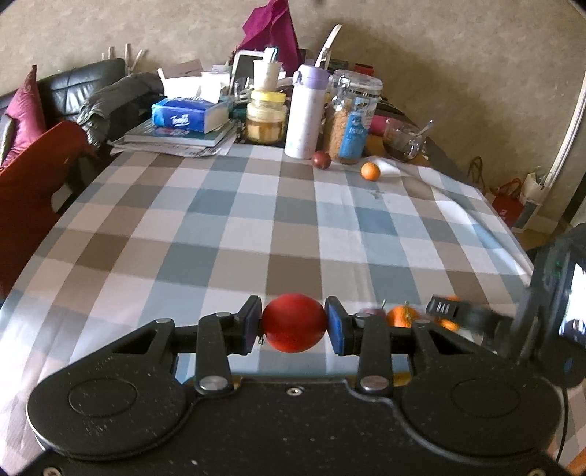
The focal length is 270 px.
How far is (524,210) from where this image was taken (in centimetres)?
170.9

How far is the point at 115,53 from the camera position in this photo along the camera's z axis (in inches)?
45.82

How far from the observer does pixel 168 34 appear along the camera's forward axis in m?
1.150

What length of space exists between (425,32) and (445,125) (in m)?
0.645

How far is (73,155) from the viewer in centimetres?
39.6

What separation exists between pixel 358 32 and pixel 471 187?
1.178 meters

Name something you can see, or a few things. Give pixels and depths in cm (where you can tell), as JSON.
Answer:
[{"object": "white bottle", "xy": [304, 114], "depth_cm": 47.6}, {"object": "sofa", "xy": [44, 121]}, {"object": "checked tablecloth", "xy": [234, 234], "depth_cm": 34.7}, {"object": "mandarin", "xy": [370, 171], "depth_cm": 49.8}, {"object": "dark red plum", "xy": [321, 160], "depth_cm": 49.6}, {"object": "glass cereal jar", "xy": [353, 117]}]

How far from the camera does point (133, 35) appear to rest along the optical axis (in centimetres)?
111.1

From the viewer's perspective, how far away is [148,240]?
316mm

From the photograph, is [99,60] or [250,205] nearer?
[250,205]

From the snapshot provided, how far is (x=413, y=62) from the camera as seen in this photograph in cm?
126.5

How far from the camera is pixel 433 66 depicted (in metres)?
1.261

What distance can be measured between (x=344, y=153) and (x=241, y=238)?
30.3 centimetres

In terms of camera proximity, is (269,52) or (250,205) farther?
(269,52)

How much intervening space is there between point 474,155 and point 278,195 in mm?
1866

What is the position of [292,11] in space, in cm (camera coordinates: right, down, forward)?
(-1.7, -124.4, 110.9)

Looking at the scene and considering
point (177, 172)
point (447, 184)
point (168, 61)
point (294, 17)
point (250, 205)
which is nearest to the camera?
point (250, 205)

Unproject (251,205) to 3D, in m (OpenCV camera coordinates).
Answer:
(-0.066, -0.050, 0.399)
